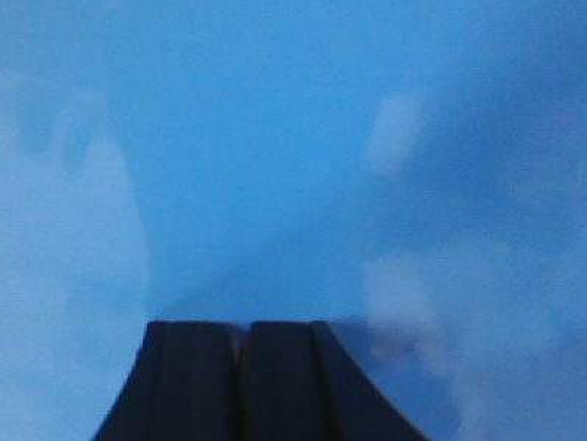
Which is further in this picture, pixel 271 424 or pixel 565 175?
pixel 565 175

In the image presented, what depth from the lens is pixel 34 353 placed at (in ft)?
0.383

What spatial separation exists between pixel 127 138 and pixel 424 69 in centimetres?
4.4

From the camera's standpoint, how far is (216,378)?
0.312 ft

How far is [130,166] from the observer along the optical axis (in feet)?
0.350

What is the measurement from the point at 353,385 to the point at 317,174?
33 millimetres

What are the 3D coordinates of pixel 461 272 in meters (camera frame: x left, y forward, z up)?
(-0.026, 0.115, -0.008)

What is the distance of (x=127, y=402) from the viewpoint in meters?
0.090

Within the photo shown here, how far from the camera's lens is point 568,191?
11.1cm

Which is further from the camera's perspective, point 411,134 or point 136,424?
point 411,134

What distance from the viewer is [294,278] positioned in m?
0.115

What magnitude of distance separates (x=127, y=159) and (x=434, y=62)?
0.047 m

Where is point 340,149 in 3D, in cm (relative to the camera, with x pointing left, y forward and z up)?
(-0.7, 10.9, 1.1)

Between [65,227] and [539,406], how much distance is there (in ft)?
0.263

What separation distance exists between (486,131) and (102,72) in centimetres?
5.6

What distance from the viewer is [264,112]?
0.106 m

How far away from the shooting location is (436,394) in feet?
0.401

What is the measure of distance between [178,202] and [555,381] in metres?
0.065

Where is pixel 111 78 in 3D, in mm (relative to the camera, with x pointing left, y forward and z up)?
(26, 103, 21)

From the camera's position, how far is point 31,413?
121mm

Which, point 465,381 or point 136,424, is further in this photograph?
point 465,381
